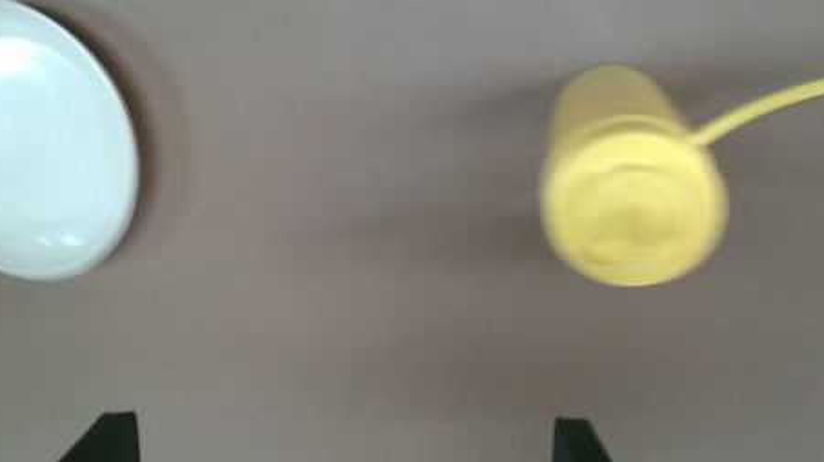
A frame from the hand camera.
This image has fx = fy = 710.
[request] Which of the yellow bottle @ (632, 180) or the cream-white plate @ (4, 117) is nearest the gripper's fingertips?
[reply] closer: the yellow bottle
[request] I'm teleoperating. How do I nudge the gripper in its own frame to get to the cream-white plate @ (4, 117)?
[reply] 26.8 cm to the left, 6.2 cm up and 34.7 cm forward
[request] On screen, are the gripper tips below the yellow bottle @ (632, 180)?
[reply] yes
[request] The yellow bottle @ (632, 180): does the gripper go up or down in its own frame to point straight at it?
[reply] up
